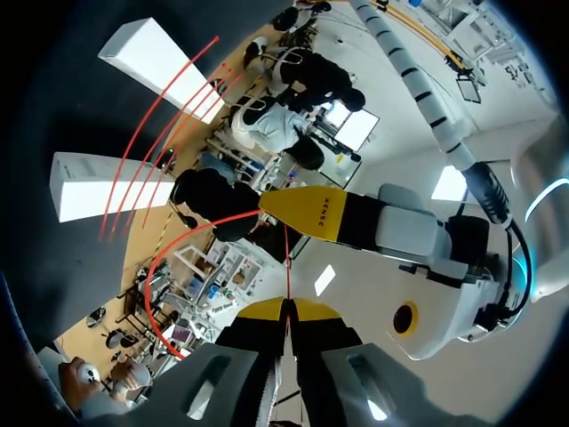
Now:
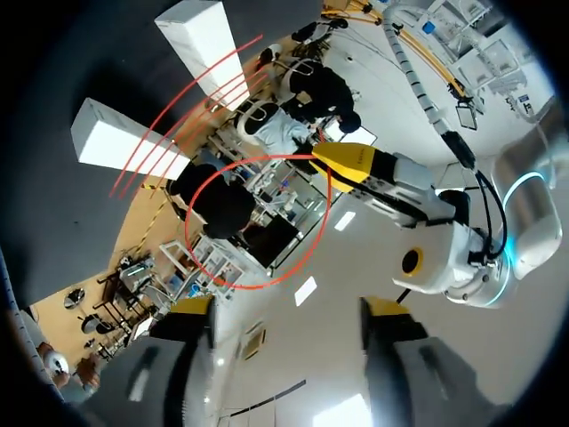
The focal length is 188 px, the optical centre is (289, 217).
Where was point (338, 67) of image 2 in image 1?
[329, 51]
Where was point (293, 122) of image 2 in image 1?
[291, 113]
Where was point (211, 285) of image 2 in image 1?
[230, 283]
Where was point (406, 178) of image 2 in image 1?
[395, 243]
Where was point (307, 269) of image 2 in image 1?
[324, 258]
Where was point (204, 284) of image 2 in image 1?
[223, 283]
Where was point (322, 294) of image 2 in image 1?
[341, 282]
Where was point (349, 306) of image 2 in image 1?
[368, 293]
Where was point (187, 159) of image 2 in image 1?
[171, 182]
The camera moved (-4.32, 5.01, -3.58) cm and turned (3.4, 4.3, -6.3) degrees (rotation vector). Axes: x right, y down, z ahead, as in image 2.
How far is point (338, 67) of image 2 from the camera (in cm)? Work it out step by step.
Match in image 1: (329, 51)
Lens distortion: too large to triangulate
Depth ≈ 216.9 cm
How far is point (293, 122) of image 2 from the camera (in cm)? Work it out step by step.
Match in image 1: (291, 113)
Lens distortion: too large to triangulate
Depth ≈ 123.6 cm
